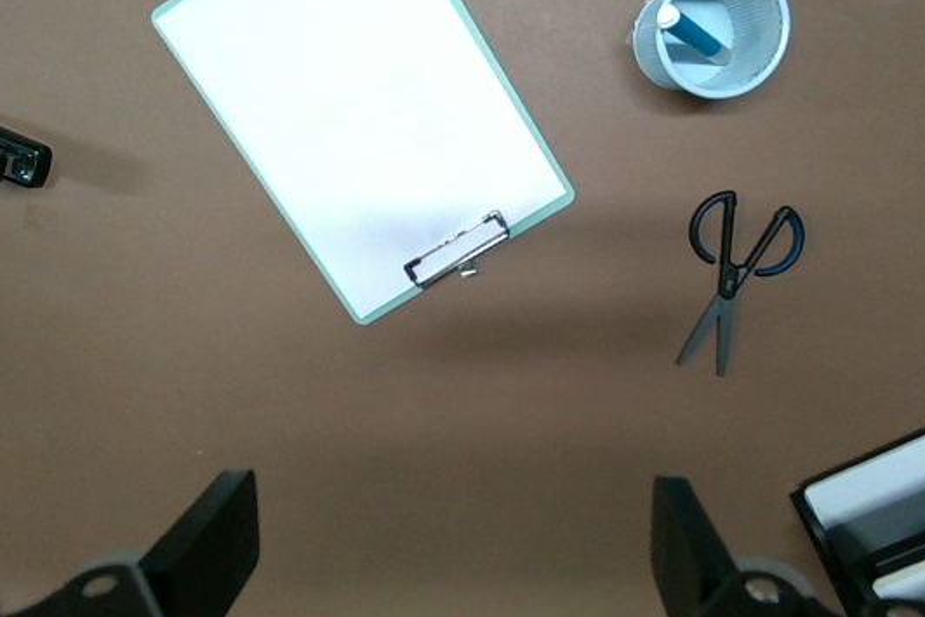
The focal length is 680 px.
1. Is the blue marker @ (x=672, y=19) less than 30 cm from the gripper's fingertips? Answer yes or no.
no
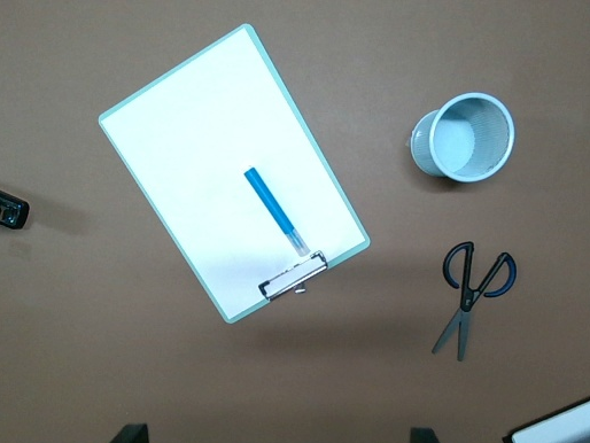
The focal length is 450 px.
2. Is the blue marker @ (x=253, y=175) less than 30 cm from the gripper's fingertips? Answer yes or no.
no
